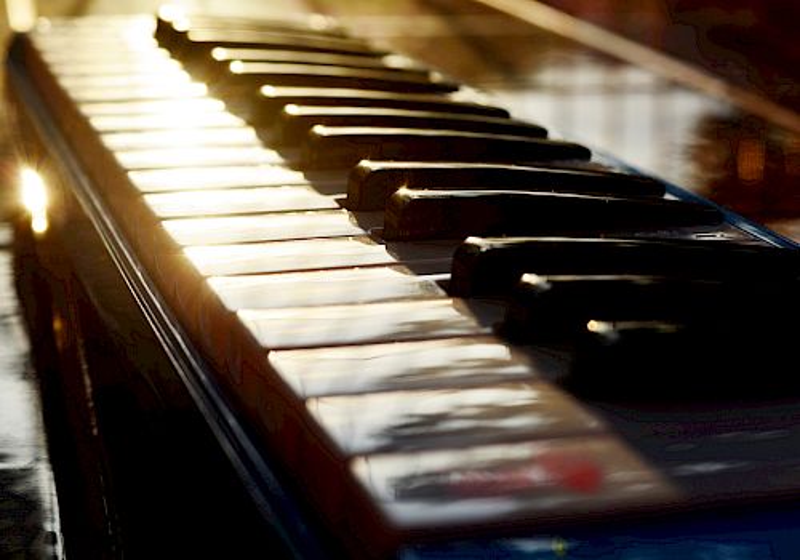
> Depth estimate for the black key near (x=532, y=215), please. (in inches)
approximately 15.9 inches
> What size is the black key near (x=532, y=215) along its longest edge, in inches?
approximately 2.4 inches
